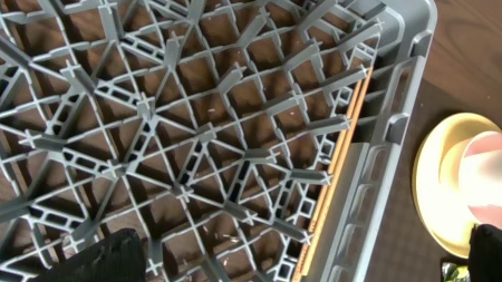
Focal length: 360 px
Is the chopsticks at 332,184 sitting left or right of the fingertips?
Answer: Right, as far as I can tell.
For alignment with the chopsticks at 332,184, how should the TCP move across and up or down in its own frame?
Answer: Move 3.2 cm to the right and 16.0 cm down.
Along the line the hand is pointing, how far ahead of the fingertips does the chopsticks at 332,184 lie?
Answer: 24.4 cm.
